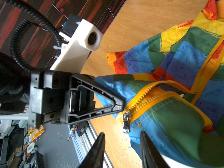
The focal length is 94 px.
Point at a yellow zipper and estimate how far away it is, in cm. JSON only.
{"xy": [144, 96], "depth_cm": 12.2}
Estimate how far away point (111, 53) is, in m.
0.449
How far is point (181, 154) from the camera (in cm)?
9.7
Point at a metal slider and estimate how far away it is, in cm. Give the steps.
Location: (126, 114)
Edge pixels: (125, 133), (127, 110)
Apparent span = √((127 - 125)² + (133 - 110)²) = 23 px
True span ≈ 2.9 cm
Distance = focal length · true span / apparent span = 94 · 2.9 / 23 = 11.9 cm
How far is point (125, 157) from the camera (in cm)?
31.7
